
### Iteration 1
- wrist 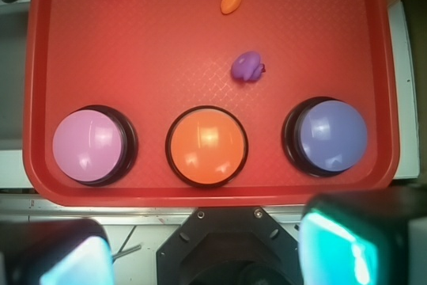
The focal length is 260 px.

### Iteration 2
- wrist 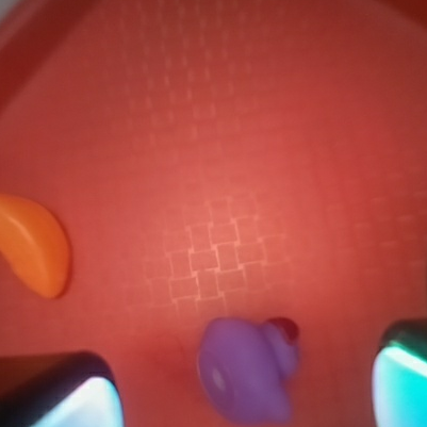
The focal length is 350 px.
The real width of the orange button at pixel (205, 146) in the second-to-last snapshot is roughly 8.1 cm.
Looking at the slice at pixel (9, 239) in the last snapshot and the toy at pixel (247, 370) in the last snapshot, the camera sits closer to the toy.
